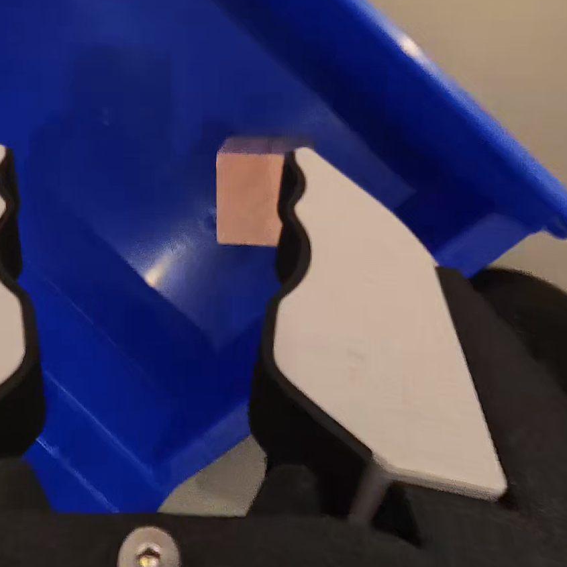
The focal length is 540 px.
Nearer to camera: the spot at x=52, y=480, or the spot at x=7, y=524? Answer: That's the spot at x=7, y=524.
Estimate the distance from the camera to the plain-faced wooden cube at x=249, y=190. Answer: About 8.5in.
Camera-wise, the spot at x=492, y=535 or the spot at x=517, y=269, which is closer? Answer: The spot at x=492, y=535 is nearer the lens.
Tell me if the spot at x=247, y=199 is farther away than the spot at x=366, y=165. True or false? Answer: false
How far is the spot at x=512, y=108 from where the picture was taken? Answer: That's 9.6in.
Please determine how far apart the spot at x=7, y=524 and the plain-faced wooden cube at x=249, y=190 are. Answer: Estimated: 6.9in.
